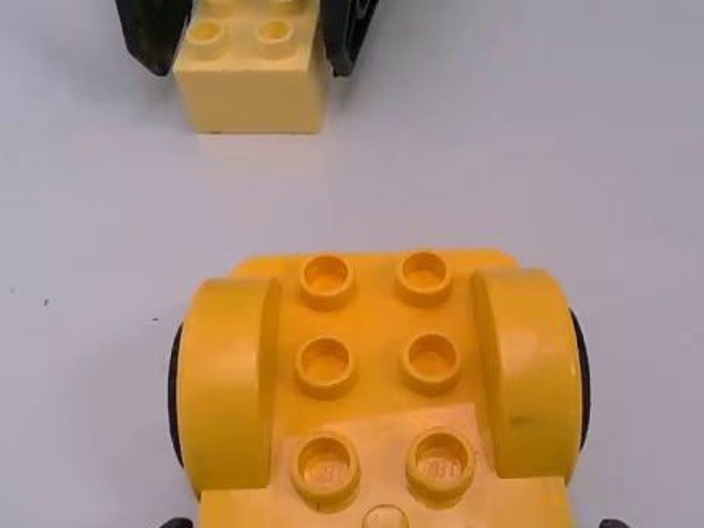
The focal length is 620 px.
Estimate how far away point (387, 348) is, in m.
0.10
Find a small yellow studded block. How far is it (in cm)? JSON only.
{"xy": [249, 68], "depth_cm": 14.1}
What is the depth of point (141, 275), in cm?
13.8
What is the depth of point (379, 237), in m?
0.14
